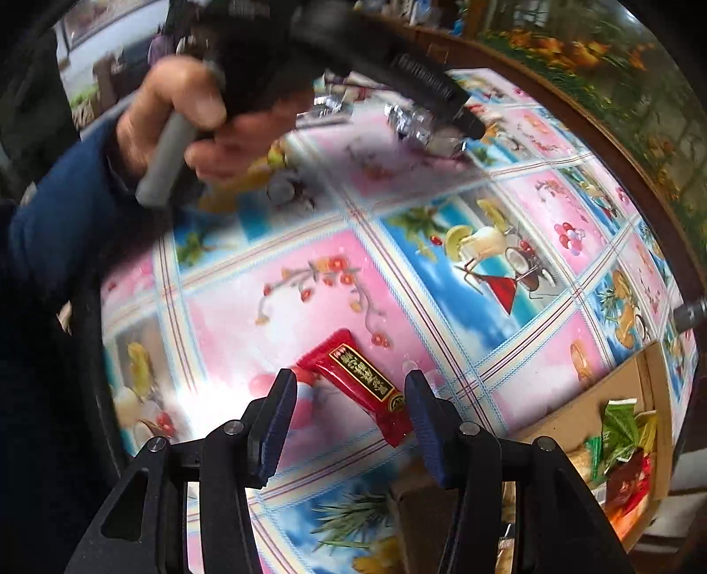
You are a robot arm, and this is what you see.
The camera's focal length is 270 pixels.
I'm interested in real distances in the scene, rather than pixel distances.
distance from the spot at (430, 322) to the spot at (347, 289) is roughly 5.7 cm
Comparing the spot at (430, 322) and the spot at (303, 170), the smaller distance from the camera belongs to the spot at (430, 322).
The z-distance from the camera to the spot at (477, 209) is 20.7 cm.
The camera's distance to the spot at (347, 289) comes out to 17.1 cm.
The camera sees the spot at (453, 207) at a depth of 20.5 cm.
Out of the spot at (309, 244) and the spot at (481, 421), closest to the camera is the spot at (481, 421).
